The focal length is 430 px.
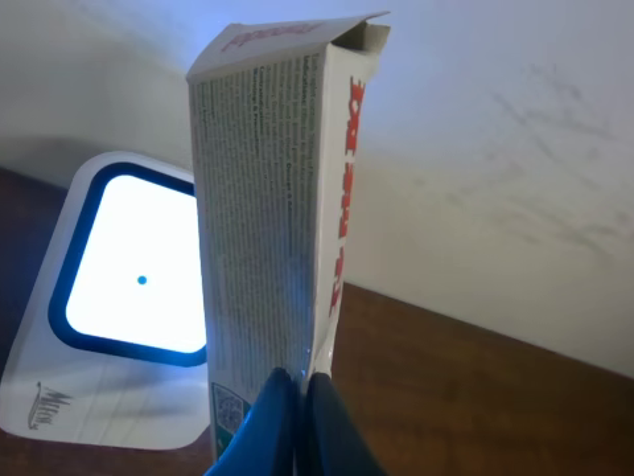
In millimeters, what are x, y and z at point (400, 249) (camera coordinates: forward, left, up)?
(334, -64, -9)

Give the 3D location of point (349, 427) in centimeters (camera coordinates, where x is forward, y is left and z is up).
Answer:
(6.8, -0.5, -3.0)

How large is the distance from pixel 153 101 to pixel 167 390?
0.498 ft

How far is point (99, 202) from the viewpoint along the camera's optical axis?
18.8 centimetres

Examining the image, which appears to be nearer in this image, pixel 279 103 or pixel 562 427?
pixel 279 103

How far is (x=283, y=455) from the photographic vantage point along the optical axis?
0.062m

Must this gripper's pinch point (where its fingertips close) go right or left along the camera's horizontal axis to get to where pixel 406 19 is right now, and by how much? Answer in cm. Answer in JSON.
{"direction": "right", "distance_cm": 4.6}

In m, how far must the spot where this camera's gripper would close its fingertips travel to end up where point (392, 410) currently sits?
0.249

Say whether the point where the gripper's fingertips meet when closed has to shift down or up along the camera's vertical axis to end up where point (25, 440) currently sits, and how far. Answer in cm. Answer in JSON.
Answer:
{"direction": "down", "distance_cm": 6.1}

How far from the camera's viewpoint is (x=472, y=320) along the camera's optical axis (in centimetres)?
42.2

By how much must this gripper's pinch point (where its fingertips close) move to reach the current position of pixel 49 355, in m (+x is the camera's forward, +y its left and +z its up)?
(0.068, 0.101, -0.011)

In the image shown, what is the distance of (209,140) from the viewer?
9.3cm

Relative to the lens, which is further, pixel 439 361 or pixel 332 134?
pixel 439 361

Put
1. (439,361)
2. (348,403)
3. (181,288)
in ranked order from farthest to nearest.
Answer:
(439,361), (348,403), (181,288)

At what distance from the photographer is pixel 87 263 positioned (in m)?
0.179

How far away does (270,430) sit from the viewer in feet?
0.218

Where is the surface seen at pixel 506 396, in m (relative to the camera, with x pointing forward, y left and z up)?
(0.394, -0.171, -0.143)

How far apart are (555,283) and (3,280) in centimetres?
40.0

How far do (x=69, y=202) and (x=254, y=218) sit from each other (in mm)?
133

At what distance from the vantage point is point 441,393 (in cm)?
35.3

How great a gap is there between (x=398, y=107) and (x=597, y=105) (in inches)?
4.24

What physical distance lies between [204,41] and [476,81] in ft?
0.461

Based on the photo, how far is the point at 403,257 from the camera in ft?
1.121

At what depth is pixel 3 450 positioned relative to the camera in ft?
0.617

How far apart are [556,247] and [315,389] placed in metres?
0.311

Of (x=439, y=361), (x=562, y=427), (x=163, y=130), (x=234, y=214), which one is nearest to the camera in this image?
(x=234, y=214)

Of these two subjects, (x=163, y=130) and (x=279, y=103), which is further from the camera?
(x=163, y=130)
